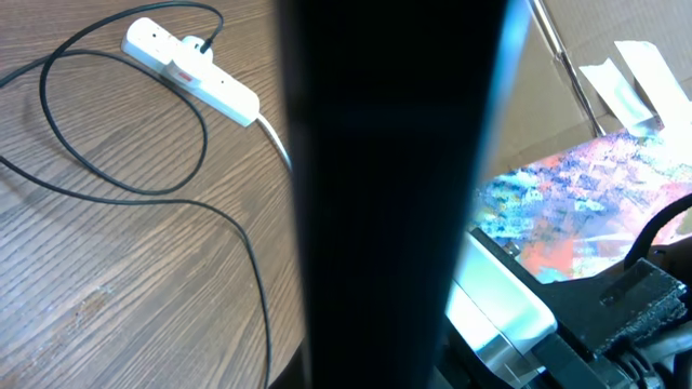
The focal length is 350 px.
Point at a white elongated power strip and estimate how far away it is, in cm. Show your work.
Position in the image: (155, 48)
Endpoints: (184, 88), (205, 54)
Span in the image = √((205 - 184)² + (88 - 54)²) = 40 px
True span ≈ 5.7 cm
Distance from the camera = focal length × true span / span in the image = 350 × 5.7 / 40 = 49.9 cm
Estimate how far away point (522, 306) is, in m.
0.10
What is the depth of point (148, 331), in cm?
37.5
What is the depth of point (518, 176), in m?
0.95
